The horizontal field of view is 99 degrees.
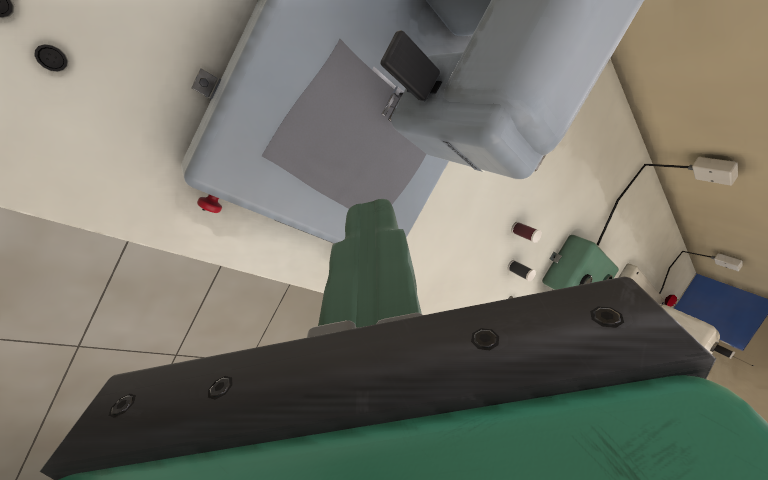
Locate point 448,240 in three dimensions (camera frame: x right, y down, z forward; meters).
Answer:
(0.130, 0.001, 0.664)

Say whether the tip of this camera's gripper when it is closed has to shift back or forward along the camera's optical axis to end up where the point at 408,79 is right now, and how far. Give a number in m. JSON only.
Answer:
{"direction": "forward", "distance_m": 0.103}

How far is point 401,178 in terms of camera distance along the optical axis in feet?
1.48

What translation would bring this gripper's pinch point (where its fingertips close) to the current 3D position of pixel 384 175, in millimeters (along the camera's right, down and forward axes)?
(6, -76, 284)

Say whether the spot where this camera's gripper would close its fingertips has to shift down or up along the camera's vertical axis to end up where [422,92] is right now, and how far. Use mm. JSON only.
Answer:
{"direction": "up", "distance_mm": 110}

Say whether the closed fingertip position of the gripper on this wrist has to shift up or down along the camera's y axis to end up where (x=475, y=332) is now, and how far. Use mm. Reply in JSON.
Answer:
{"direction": "down", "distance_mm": 26}

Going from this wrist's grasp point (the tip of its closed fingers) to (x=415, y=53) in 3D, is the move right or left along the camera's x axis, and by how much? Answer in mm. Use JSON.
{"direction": "right", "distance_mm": 29}

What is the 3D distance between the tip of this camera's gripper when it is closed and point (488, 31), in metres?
0.18

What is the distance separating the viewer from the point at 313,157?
0.38 m

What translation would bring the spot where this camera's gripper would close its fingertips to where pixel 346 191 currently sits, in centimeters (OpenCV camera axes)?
(-4.2, -5.2, 26.2)

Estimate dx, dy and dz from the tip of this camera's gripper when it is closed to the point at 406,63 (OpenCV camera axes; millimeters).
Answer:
(22, -124, 97)

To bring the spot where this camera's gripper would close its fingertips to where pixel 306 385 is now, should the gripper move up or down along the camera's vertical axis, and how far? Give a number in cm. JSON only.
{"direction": "down", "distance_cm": 3.5}

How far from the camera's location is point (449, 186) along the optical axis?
24.03 inches

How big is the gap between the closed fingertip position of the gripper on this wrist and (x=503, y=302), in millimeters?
95

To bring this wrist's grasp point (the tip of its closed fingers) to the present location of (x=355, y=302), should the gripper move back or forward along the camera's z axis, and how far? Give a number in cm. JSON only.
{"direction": "back", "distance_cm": 6.0}

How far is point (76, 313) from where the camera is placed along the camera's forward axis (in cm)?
105.7

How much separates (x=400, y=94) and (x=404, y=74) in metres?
0.12

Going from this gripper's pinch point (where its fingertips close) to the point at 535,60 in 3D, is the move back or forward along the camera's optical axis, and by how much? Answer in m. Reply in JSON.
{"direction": "forward", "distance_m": 0.055}

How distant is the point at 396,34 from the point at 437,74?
4.6cm
